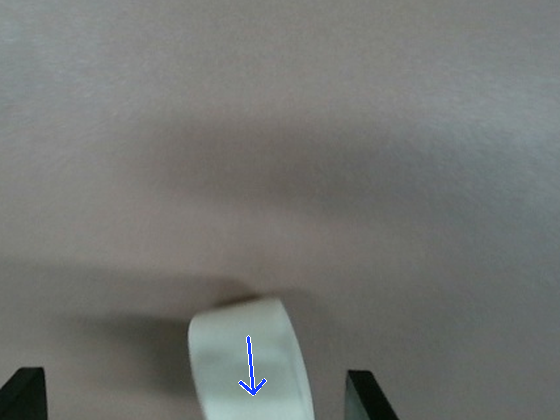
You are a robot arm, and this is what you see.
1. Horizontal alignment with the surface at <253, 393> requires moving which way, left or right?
right
